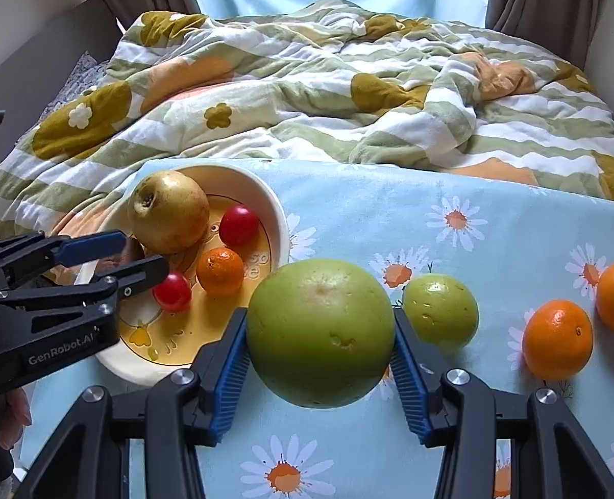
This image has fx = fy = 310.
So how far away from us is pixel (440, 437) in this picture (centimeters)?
Approx. 6.0 centimetres.
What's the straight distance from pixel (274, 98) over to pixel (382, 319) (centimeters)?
Approx. 64.4 centimetres.
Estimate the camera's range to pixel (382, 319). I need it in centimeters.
Approx. 9.1 centimetres.
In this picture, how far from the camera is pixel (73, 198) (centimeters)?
Approx. 60.9 centimetres.
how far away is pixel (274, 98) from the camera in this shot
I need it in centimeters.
Approx. 62.4 centimetres.
